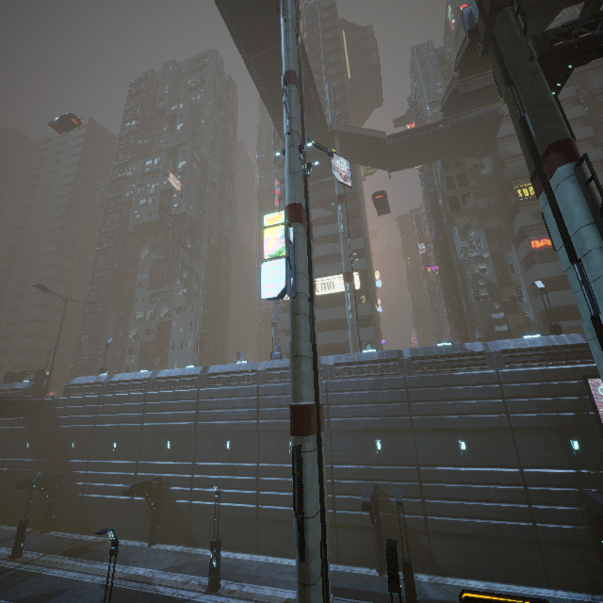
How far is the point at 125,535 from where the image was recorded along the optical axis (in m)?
25.7

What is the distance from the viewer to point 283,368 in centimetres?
2594

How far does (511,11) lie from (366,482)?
27.1 meters

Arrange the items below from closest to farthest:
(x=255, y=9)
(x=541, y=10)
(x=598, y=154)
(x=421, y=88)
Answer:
(x=541, y=10)
(x=255, y=9)
(x=598, y=154)
(x=421, y=88)

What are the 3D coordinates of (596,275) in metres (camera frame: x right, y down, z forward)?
(9.80, -0.86, 10.00)

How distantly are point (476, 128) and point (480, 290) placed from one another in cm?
1784

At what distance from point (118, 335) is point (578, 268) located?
58.9 metres

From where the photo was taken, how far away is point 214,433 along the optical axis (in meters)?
25.9

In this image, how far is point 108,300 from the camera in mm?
52469

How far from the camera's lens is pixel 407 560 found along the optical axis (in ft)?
50.5

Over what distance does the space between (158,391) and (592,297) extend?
3169 centimetres

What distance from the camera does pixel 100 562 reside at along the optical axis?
71.7ft

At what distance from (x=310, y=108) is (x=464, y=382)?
3151 centimetres

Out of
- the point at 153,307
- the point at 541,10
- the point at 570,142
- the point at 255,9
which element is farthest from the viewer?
the point at 153,307

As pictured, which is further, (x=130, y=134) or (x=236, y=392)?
(x=130, y=134)

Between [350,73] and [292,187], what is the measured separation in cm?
5451

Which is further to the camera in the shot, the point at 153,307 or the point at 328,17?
the point at 328,17

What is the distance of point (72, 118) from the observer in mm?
39844

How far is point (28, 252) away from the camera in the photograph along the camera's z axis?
222 feet

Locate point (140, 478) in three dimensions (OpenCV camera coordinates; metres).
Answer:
(-14.19, 15.61, 26.64)

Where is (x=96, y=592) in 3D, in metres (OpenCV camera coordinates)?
(-12.36, 17.53, 18.19)

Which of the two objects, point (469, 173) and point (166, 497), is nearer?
point (166, 497)

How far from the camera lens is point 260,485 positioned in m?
23.2
